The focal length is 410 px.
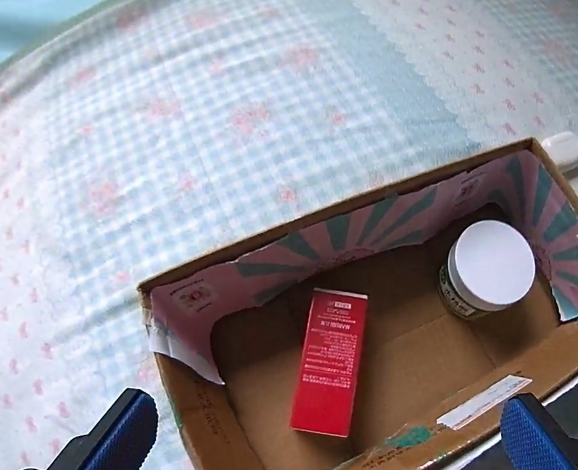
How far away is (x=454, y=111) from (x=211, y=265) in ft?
1.025

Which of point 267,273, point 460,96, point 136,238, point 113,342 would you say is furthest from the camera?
point 460,96

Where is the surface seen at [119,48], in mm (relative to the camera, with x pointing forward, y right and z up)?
(489, -237, 260)

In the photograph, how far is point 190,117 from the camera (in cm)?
42.4

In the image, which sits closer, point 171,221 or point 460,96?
point 171,221

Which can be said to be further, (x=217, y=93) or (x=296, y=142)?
(x=217, y=93)

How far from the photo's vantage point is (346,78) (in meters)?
0.430

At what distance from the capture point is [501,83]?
1.375 feet

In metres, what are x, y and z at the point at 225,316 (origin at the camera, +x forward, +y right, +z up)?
(0.329, -0.052, -0.066)

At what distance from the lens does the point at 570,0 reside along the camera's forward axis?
0.496 meters

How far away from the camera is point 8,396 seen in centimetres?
31.8

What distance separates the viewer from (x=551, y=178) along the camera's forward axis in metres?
0.266

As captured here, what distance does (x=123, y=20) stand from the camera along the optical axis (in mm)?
507

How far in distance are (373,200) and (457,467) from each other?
178mm

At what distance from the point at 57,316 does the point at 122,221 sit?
0.375ft

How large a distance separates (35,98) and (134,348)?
0.393 metres

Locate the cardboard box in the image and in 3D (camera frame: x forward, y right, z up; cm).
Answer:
(383,337), at (31.7, 7.6, -8.3)

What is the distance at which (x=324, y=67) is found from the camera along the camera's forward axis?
439 millimetres
